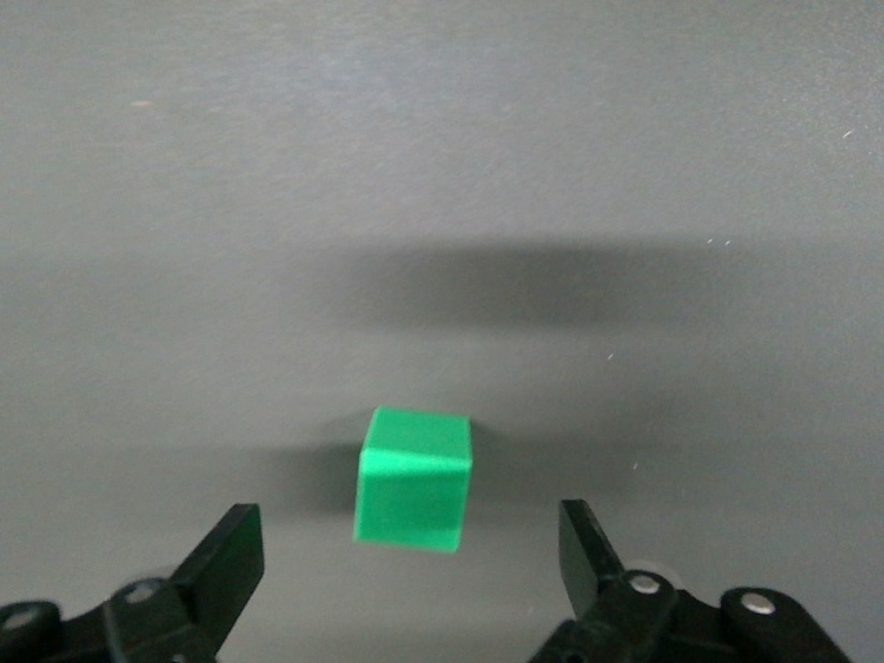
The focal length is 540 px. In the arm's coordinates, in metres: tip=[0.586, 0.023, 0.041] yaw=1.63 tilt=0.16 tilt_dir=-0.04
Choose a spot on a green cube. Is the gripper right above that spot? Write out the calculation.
Green cube: at (413, 478)
Where the gripper would land: (414, 526)
Error right in the picture ≈ 0.000 m
Error up in the picture ≈ 0.017 m
Picture right, in the arm's axes = (cos(yaw), sin(yaw)) = (cos(1.63), sin(1.63)) = (-0.059, 0.998)
Picture up, in the arm's axes = (-sin(yaw), cos(yaw)) = (-0.998, -0.059)
Move = error right × picture right + error up × picture up = 0.000 × (-0.059, 0.998) + 0.017 × (-0.998, -0.059) = (-0.017, -0.001) m
New position = tip + move = (0.586, 0.023) + (-0.017, -0.001) = (0.569, 0.022) m
Length of the move = √((-0.017)² + (-0.001)²) = 0.017 m
Lined up (within 0.02 m)? 0.017 < 0.02, so yes
